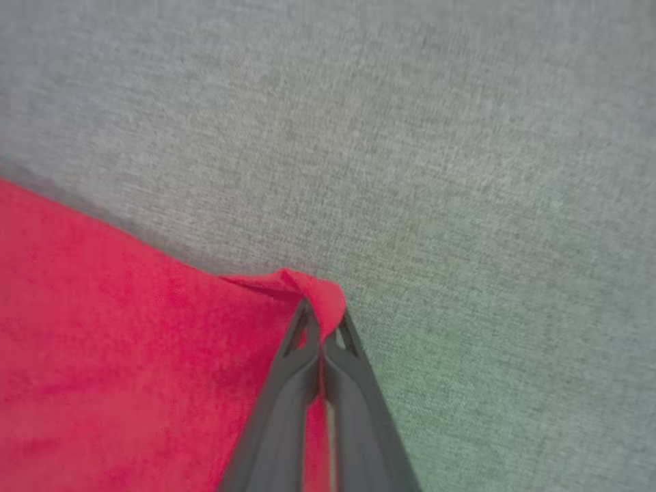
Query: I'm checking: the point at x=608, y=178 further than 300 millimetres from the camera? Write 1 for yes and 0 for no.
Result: 0
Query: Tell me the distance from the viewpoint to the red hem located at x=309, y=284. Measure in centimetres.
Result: Relative to the camera, the red hem located at x=309, y=284 sits at a depth of 10 centimetres.
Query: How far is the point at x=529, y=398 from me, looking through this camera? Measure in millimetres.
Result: From the lens, the point at x=529, y=398 is about 112 millimetres away.
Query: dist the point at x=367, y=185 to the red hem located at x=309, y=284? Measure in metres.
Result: Taking depth into account, the point at x=367, y=185 and the red hem located at x=309, y=284 are 0.04 metres apart.
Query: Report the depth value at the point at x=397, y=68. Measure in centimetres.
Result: The point at x=397, y=68 appears at a camera distance of 12 centimetres.
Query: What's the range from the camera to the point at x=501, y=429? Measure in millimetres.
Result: The range from the camera to the point at x=501, y=429 is 112 millimetres.
